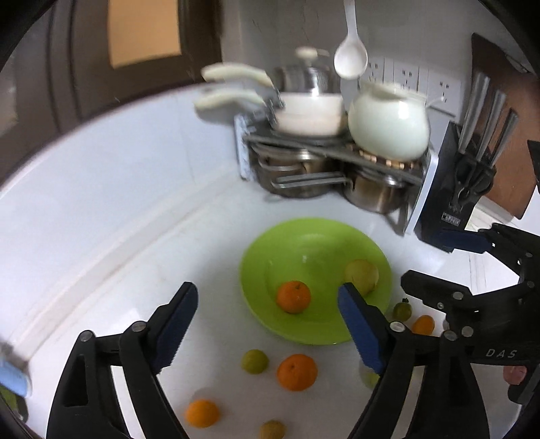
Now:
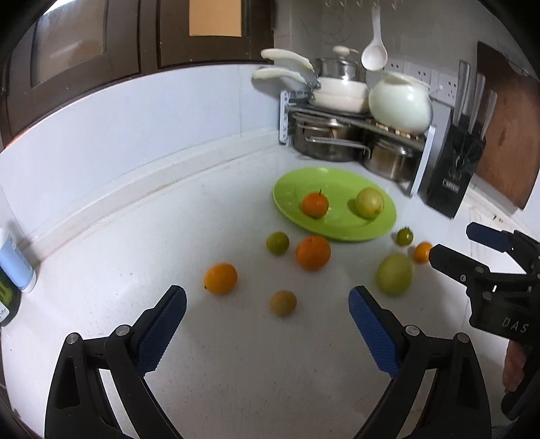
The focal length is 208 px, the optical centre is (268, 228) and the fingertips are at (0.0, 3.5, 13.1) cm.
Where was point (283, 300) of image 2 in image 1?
[272, 432]
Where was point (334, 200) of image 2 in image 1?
[316, 273]
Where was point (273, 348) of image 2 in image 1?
out of view
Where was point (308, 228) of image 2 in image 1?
[288, 337]
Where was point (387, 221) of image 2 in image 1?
[380, 296]
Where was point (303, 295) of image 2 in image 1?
[292, 422]
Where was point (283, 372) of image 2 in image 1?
out of view
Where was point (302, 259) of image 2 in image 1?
[286, 383]
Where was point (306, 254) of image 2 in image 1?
[290, 380]
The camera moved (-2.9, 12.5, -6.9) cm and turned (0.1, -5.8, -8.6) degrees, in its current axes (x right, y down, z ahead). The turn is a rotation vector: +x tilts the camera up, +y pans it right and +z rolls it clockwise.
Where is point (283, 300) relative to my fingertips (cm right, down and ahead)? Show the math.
In image 1: (272, 432)
Lens distortion: too large to triangulate
Estimated depth ≈ 19.1 cm
Right of the camera ≈ 1.5 cm
Down from the camera ≈ 6.9 cm
Offset = (right, down, depth) − fingertips = (1.5, 6.9, 19.1) − (0.0, 3.5, 13.1) = (1.5, 3.4, 6.0) cm
Between the fingers? no
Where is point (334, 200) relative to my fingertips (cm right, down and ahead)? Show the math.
In image 1: (316, 273)
Lens distortion: small
With the camera's turn undone = (316, 273) rotated by (-0.1, 5.8, 8.6) degrees = (331, 283)
Shift in y = 283 − 200 = 83 px
Pixels from centre = 283 − 228 = 55 px
Depth = (focal length × move down − pixels from centre × move ahead) ÷ shift = (208 × 12.5 − 55 × (-6.9)) ÷ 83 = (2600 − (-379.5)) ÷ 83 = 2979.5 ÷ 83 = 35.9 cm
Right of the camera ≈ 12.0 cm
Down from the camera ≈ -5.1 cm
Offset = (right, down, depth) − fingertips = (12.0, -5.1, 35.9) − (0.0, 3.5, 13.1) = (12.0, -8.6, 22.8) cm
Between the fingers? no
